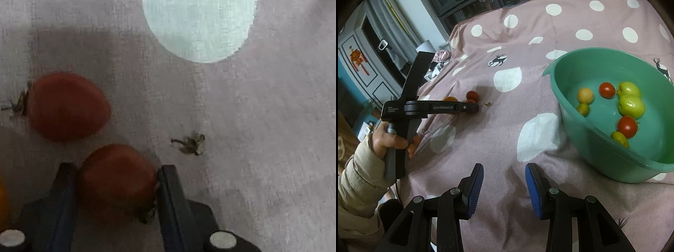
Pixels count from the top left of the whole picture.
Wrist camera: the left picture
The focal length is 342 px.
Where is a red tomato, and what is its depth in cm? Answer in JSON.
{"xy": [117, 179], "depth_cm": 10.6}
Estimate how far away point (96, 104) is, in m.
0.124
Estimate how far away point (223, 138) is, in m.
0.144
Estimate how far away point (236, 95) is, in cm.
15.4
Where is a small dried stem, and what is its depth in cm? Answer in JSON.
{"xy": [189, 143], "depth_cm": 14.1}
